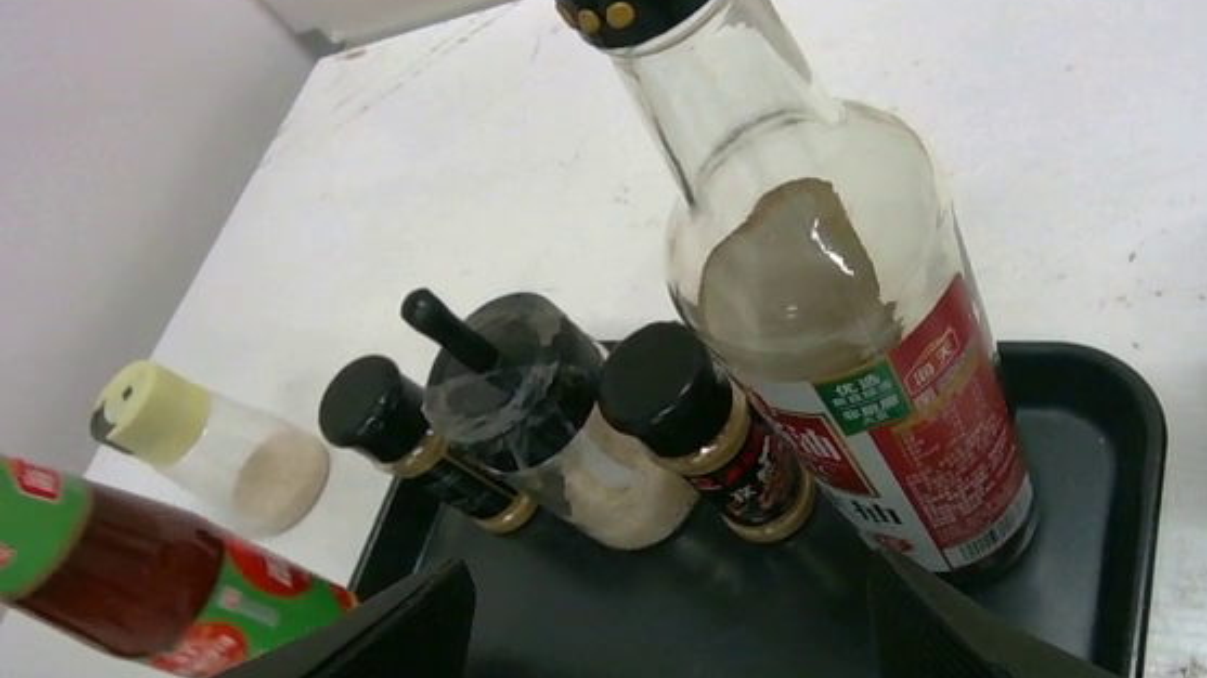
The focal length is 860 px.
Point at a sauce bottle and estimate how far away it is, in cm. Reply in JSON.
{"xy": [122, 570], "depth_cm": 26.1}
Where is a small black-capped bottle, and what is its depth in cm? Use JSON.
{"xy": [373, 403], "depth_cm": 33.2}
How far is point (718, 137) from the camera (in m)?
0.15
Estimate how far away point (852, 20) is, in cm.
46.3
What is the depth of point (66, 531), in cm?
24.8
